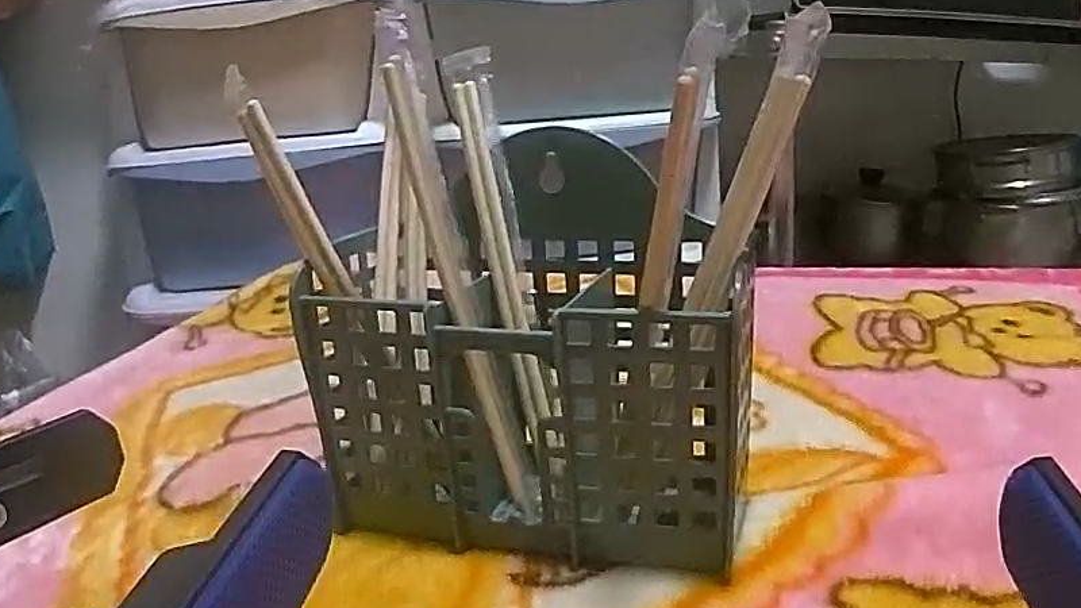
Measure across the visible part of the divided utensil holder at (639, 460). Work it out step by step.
True span ≈ 17.4 cm
Opposite edges: (506, 551), (537, 129)
Span in the image = sqrt((537 - 506)^2 + (551 - 129)^2) = 423 px
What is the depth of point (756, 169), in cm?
27.9
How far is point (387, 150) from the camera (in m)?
0.370
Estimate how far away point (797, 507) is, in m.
0.331
